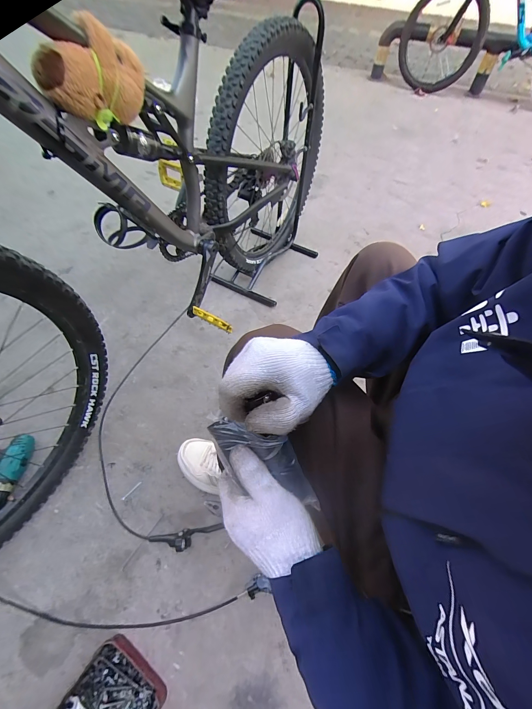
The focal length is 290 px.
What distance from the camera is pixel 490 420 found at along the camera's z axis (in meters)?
0.190

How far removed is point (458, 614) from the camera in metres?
0.145

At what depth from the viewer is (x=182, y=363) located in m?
0.971

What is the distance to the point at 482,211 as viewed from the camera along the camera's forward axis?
4.899 ft

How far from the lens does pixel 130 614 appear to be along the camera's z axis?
0.618 m

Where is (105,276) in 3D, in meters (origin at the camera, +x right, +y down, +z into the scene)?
(-0.663, -0.322, 1.217)

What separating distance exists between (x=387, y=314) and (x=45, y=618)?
2.917 feet

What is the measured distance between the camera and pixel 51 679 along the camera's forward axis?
1.843ft

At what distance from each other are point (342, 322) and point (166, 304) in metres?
0.931

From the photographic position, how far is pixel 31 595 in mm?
621

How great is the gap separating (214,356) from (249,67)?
75.0 centimetres

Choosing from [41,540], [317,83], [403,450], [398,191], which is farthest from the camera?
[398,191]

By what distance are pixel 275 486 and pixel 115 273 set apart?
1.235 meters

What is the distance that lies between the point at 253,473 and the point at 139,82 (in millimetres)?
647

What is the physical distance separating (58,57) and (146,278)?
82.3 cm

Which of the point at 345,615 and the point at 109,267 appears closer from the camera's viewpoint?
the point at 345,615

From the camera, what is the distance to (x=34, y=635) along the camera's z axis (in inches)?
23.34

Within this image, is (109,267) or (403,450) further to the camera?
(109,267)

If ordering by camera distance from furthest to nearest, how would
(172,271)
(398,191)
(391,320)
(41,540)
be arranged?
(398,191)
(172,271)
(41,540)
(391,320)

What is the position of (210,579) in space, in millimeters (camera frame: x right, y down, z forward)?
(-126, 511, 656)

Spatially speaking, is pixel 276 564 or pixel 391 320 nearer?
pixel 276 564

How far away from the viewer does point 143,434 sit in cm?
83.4

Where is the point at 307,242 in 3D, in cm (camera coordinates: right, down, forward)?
(18.4, -49.6, 130.0)
